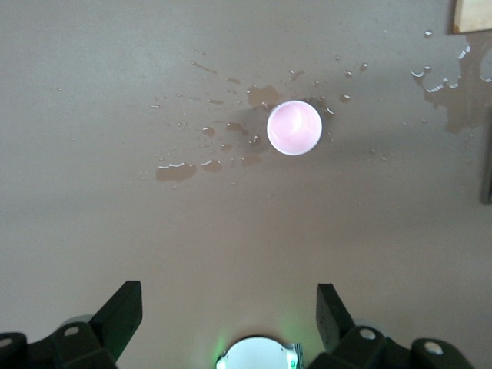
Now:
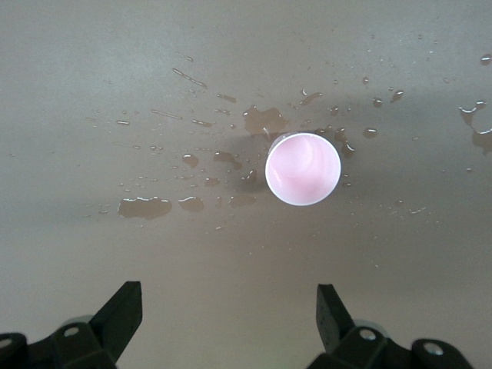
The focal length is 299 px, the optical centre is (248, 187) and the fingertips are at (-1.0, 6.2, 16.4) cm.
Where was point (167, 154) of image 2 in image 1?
[191, 128]
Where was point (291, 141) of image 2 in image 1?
[284, 108]
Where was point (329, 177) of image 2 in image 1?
[315, 134]
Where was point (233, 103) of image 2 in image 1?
[238, 84]
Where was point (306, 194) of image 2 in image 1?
[299, 149]
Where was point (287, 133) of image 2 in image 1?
[281, 103]
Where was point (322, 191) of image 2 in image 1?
[311, 145]
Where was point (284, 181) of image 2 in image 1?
[282, 140]
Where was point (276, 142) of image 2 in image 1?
[273, 110]
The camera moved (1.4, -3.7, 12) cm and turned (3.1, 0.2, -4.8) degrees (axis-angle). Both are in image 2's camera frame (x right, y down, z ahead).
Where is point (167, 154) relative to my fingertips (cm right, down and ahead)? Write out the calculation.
In image 1: (191, 128)
Lens distortion: small
Without the rotation = (191, 128) rotated by (-3.1, -0.2, 4.8) degrees = (195, 140)
Shift in x = 195 - 167 = 28 px
Pixels from centre = 195 - 248 = -53 px
Depth = (focal length * move right - pixels from centre * move ahead) / shift = (299 * 1.4 - (-53) * 12) / 28 = (418.6 - (-636)) / 28 = 1054.6 / 28 = 37.7 cm
Right of the camera = (x - centre x) * depth / focal length = (167 - 248) * 37.7 / 299 = -10.2 cm
Down from the camera = (y - centre y) * depth / focal length = (154 - 187) * 37.7 / 299 = -4.2 cm
Offset = (right, down, depth) - fingertips = (-10.2, -4.2, 37.7) - (-1.0, 6.2, 16.4) = (-9.2, -10.4, 21.3) cm
Would closing now pinch that exact spot? no
